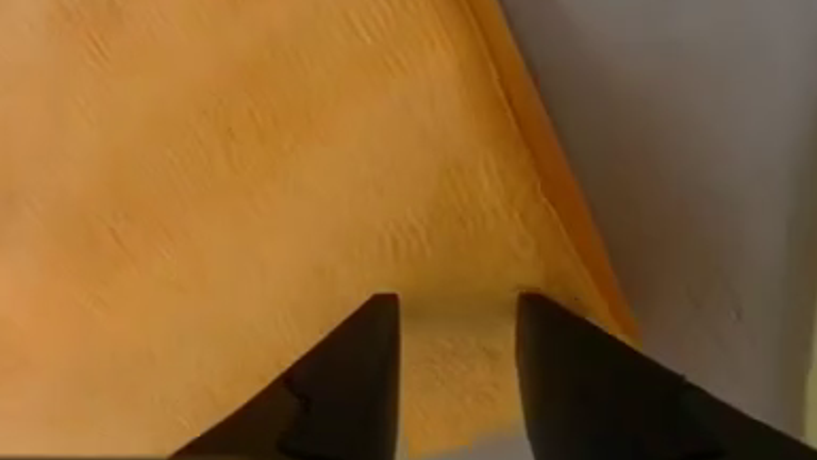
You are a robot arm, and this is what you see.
Q1. How far should I advance the hand so its fingertips are level with the orange towel at (132,111)?
A1. 5.1cm.

Q2. Side of the orange towel at (132,111) with respect to the end effector: left or right?
A2. That's left.

Q3. What's the end-effector-frame vertical offset between the gripper's line and the orange towel at (132,111)?
A3. A correction of 2.5cm up.

